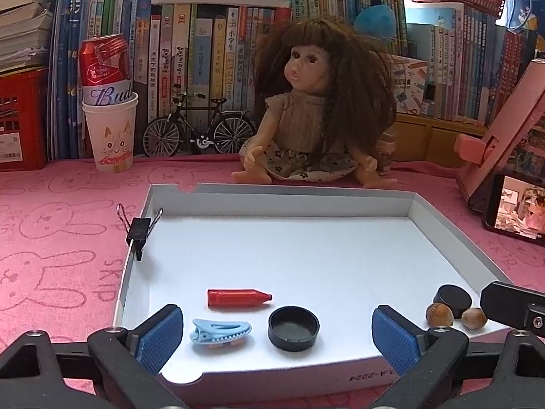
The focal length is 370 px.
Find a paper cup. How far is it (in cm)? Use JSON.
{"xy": [109, 110], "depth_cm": 40.6}
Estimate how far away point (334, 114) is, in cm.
45.1
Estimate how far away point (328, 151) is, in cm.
48.3
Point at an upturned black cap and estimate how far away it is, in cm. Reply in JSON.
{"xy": [293, 328], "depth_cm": 24.0}
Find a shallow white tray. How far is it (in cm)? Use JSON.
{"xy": [331, 203], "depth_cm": 39.8}
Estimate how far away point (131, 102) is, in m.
0.422
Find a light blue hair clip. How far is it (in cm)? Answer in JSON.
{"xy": [220, 332], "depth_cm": 21.7}
